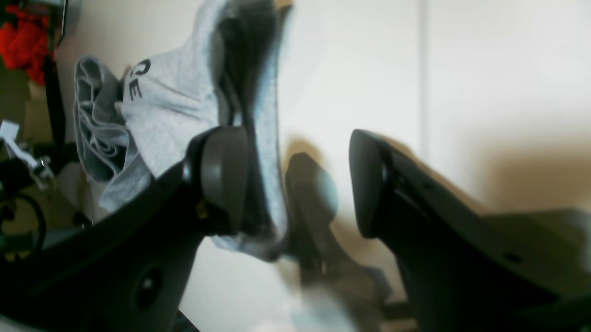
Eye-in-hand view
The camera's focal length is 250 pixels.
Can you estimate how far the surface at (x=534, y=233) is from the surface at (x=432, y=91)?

The estimated distance from the surface at (x=534, y=233) to the surface at (x=432, y=91) is 5.3 cm.

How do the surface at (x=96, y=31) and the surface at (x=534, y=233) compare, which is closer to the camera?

Between the surface at (x=534, y=233) and the surface at (x=96, y=31), the nearer to the camera turns out to be the surface at (x=534, y=233).

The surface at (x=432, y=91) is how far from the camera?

From the lens, the surface at (x=432, y=91) is about 8.8 cm away.

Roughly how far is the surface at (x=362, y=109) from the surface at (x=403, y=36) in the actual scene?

A straight line from the surface at (x=362, y=109) to the surface at (x=403, y=36) would be 3.0 cm long.

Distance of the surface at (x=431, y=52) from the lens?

Relative to the camera, the surface at (x=431, y=52) sits at a depth of 8.7 cm.

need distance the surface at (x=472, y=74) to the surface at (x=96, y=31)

Measured point to point, the surface at (x=472, y=74) and the surface at (x=96, y=31) are 50.3 cm apart.

